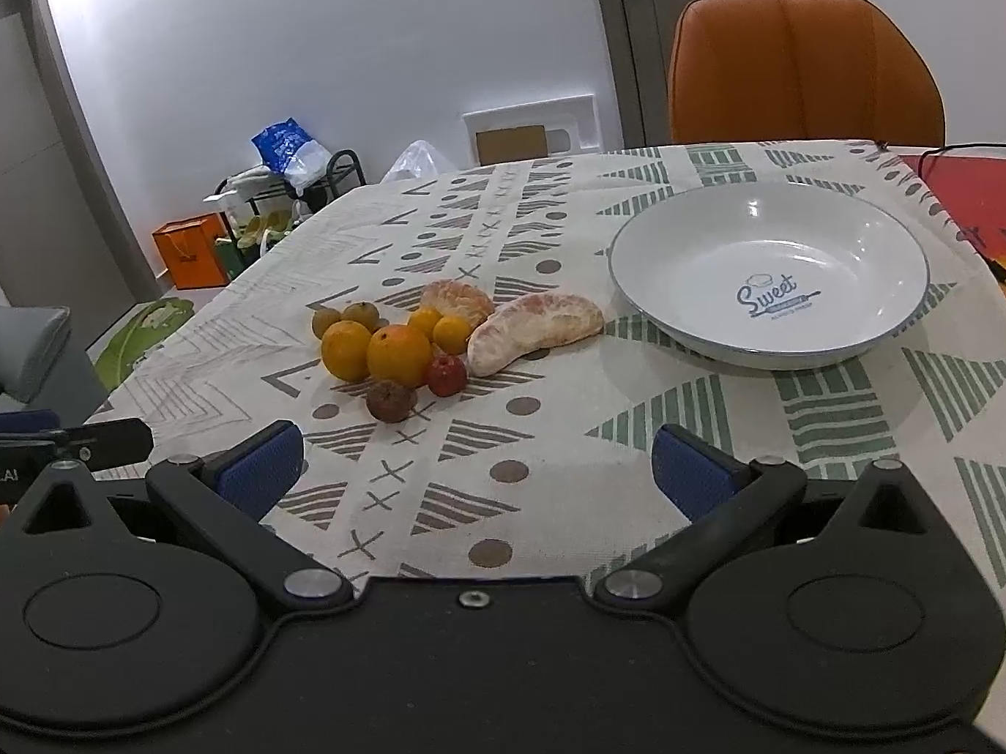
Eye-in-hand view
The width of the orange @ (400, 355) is 39 millimetres.
